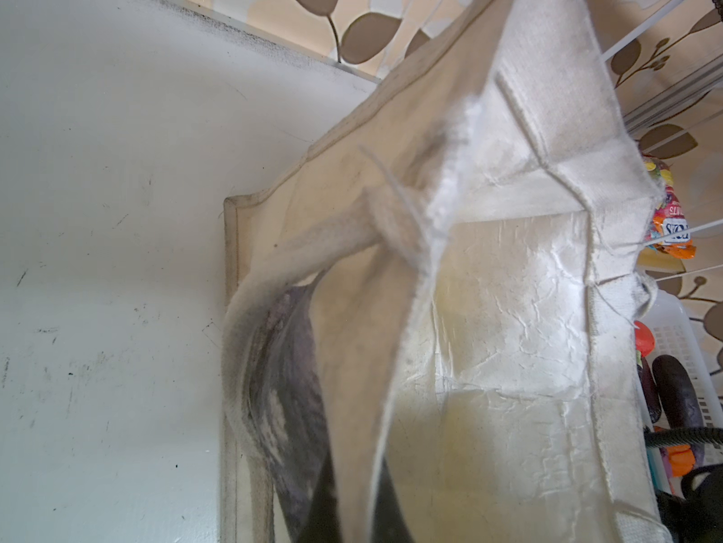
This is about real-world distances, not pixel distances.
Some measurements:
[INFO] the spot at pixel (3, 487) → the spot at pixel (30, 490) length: 16 millimetres.
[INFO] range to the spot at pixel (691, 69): 611 millimetres.
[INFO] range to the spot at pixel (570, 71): 111 millimetres.
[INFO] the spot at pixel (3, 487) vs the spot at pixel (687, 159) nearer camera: The spot at pixel (3, 487).
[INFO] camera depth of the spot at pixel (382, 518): 65 millimetres.
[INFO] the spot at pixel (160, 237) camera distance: 298 millimetres.
